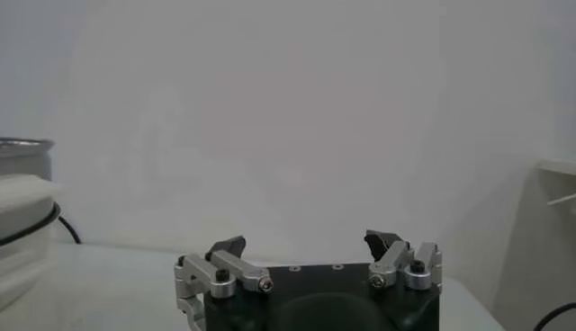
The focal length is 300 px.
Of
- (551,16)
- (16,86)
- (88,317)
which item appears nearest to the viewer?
(88,317)

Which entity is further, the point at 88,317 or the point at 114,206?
the point at 114,206

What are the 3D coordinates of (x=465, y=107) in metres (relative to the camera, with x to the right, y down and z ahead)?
(0.307, -0.112, 0.516)

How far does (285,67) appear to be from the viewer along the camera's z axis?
0.52 m

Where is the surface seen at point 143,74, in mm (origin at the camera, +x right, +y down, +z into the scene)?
(-267, -176, 534)

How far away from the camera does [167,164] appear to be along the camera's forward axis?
0.56 meters

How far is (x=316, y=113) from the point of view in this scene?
0.53 meters

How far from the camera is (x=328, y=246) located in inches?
22.38

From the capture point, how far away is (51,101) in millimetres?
550

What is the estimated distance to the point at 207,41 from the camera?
519mm

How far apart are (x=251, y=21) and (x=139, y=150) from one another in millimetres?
311

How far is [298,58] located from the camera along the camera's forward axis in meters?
0.52

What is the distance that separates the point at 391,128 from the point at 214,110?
0.32 meters

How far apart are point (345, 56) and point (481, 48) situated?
0.755 ft

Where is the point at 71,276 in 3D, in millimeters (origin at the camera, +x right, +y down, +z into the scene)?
(-343, 165, 459)

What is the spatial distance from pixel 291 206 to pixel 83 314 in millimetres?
343

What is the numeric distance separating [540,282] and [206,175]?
0.67 m

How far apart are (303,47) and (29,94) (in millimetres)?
520

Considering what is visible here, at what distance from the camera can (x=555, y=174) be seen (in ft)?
1.73

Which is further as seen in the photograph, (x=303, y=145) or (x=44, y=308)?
(x=303, y=145)

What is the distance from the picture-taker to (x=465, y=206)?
54.4 cm

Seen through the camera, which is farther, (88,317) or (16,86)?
(16,86)

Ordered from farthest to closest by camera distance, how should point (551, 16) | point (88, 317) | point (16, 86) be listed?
point (16, 86) → point (551, 16) → point (88, 317)
